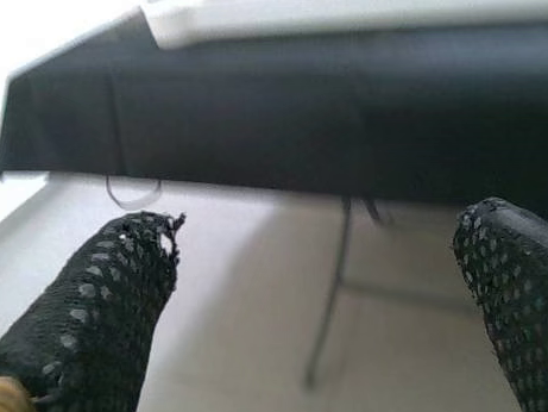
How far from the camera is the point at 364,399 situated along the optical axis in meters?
0.847

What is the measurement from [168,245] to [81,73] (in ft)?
1.404

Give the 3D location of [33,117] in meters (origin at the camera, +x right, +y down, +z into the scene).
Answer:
(-0.256, -0.094, 0.517)

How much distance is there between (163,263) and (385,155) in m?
0.277

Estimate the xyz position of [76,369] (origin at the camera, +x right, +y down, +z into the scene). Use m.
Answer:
(-0.026, 0.022, 0.063)

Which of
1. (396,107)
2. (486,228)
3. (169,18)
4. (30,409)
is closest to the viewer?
(30,409)

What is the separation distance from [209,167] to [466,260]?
1.115ft

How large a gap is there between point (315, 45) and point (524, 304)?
32.6cm

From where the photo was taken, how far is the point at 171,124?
0.424 metres

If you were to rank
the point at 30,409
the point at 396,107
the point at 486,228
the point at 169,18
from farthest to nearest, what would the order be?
the point at 169,18 > the point at 396,107 > the point at 486,228 > the point at 30,409

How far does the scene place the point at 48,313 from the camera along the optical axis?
6.7 centimetres

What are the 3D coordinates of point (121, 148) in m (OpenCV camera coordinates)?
(-0.146, -0.055, 0.464)

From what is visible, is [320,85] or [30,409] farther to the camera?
[320,85]

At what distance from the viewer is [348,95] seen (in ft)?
1.114

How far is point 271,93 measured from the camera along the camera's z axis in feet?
1.205

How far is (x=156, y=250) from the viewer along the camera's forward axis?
0.089 meters

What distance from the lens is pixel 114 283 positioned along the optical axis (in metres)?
0.075

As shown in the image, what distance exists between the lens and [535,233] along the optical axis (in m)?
0.079

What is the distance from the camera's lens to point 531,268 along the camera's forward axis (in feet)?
0.246

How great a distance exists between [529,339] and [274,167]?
324mm

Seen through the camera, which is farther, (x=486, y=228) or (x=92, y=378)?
(x=486, y=228)

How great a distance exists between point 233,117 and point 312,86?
0.241ft

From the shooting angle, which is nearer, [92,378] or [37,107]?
[92,378]
